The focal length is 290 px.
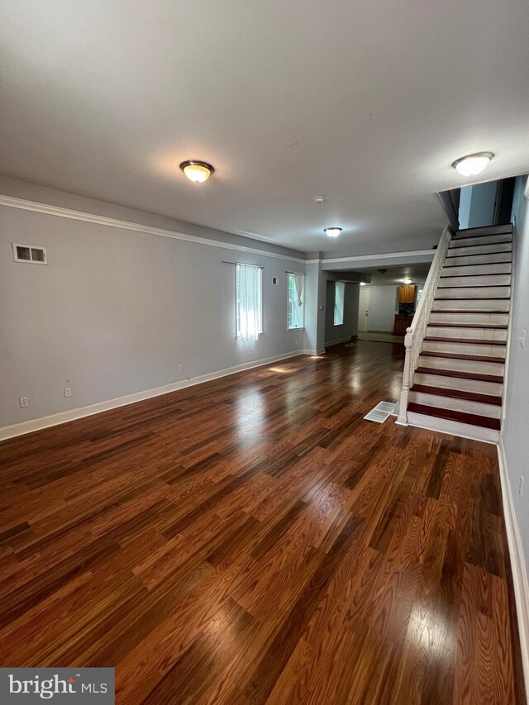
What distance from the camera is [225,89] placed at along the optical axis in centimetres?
172

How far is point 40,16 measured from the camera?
1290 mm

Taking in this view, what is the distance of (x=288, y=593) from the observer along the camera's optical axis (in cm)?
146

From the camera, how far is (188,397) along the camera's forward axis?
4.43m

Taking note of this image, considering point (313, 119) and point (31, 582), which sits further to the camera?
point (313, 119)

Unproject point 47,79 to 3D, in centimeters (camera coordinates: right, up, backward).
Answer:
(-124, 156, -165)

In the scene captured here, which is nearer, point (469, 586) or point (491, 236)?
point (469, 586)

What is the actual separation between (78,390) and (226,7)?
149 inches

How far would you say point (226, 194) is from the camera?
3.43 m

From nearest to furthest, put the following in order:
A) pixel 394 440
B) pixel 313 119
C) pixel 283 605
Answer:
pixel 283 605 → pixel 313 119 → pixel 394 440

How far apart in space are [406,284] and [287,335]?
7.44 metres

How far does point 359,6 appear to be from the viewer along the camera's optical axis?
123cm

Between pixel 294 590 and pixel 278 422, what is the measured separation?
2055 mm

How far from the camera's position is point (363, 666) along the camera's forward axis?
3.80 ft

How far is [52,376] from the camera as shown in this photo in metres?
3.39

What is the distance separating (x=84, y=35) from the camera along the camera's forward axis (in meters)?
1.39

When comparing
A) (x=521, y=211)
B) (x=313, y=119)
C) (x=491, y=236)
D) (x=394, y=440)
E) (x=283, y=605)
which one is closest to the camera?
(x=283, y=605)

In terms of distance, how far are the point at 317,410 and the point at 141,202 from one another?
3.55 meters

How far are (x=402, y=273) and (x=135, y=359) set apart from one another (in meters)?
8.60

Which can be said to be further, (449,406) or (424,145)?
(449,406)

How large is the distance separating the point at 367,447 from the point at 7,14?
367 centimetres

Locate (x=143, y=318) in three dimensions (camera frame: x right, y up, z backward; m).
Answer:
(-1.77, 0.49, -4.21)

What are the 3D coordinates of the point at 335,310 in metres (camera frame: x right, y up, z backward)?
(2.38, 1.40, -9.58)
